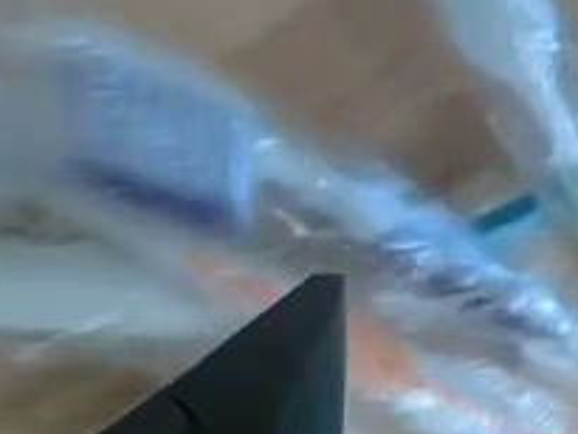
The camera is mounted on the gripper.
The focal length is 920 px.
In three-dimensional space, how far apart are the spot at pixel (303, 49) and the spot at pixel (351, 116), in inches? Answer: 0.6 in
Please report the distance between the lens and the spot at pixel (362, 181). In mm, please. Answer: 155 mm
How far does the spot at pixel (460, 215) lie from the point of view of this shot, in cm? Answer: 17.1 cm
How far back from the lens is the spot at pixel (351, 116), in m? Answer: 0.148 m
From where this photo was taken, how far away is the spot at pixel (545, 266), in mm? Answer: 188 mm
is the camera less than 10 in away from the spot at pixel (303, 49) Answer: Yes
